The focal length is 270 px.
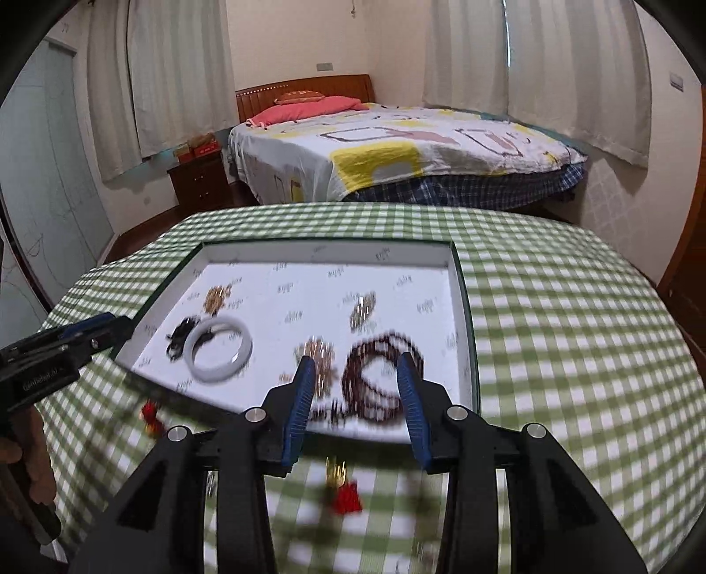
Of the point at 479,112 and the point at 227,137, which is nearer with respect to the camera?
the point at 479,112

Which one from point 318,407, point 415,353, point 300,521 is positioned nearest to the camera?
point 300,521

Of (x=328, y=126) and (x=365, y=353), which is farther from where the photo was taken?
(x=328, y=126)

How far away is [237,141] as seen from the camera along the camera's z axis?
62.06 inches

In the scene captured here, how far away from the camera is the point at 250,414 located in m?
0.07

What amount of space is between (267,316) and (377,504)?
199mm

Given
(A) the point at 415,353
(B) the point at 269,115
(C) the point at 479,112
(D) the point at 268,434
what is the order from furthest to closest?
(B) the point at 269,115, (C) the point at 479,112, (A) the point at 415,353, (D) the point at 268,434

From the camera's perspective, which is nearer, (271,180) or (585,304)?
(585,304)

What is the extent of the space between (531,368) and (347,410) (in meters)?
0.16

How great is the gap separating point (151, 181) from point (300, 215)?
231.7cm

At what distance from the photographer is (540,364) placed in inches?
7.49

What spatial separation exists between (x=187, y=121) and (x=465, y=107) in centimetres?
216.9

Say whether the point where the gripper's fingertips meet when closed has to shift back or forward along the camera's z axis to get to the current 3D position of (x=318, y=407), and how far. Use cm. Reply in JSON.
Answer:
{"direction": "forward", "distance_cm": 5.6}

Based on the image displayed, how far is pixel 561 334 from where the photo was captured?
20.9 centimetres

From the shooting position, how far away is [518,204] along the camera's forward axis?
2.858 feet

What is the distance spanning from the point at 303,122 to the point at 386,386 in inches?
68.85

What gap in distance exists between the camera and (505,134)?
879 mm

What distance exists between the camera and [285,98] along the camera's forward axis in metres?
1.72

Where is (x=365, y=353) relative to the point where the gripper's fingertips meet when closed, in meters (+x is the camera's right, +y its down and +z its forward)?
(0.006, 0.010, 0.087)

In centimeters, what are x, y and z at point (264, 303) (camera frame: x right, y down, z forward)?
(-9.8, 0.8, 27.7)

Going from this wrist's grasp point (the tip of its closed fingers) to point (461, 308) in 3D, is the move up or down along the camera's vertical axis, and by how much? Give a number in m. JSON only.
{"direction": "up", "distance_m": 0.026}

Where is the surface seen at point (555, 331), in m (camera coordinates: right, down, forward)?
(0.196, 0.035, 0.213)

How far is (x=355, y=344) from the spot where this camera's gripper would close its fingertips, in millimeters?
98

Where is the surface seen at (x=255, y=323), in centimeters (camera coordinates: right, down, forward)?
(-10.0, 2.8, 25.5)

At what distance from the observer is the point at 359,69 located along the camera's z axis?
208.9cm

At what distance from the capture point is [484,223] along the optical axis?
1.350 feet

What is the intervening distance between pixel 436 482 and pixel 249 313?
230 mm
